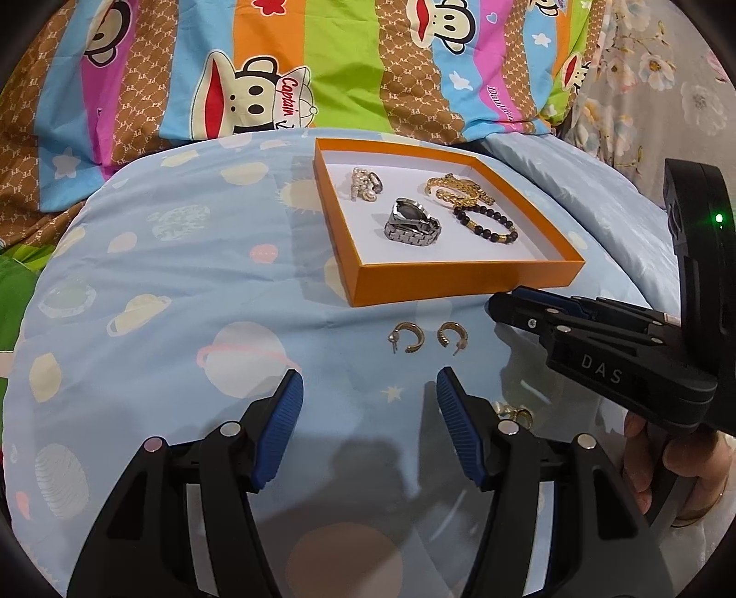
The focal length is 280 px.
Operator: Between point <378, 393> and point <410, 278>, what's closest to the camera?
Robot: point <378, 393>
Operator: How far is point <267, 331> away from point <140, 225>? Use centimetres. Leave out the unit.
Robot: 16.4
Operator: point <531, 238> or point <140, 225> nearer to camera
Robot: point <140, 225>
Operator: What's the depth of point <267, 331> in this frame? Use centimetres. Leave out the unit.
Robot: 14.0
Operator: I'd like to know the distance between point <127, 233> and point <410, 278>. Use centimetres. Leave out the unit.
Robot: 22.7
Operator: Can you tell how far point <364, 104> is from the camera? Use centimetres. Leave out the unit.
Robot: 43.6
